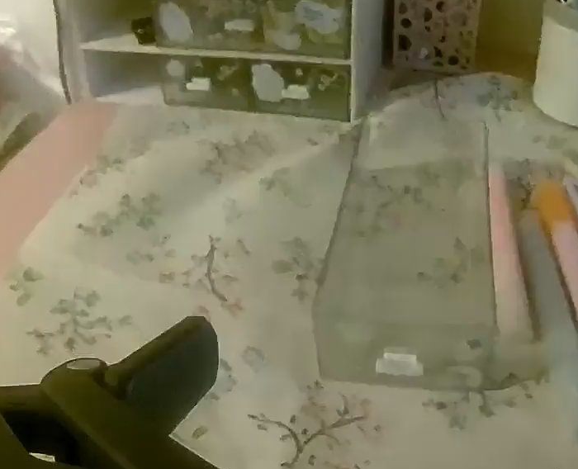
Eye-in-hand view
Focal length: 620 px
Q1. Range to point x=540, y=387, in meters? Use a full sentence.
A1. The distance from the camera to point x=540, y=387 is 0.248 meters.

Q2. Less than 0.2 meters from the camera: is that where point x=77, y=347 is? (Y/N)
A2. N

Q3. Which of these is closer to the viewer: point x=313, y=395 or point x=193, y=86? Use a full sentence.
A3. Of point x=313, y=395 and point x=193, y=86, the shallower in depth is point x=313, y=395.

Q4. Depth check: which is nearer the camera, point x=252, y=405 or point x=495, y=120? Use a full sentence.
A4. Depth-wise, of point x=252, y=405 and point x=495, y=120, the nearer is point x=252, y=405.

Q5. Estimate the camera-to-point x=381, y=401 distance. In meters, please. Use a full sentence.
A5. Point x=381, y=401 sits 0.253 meters from the camera.

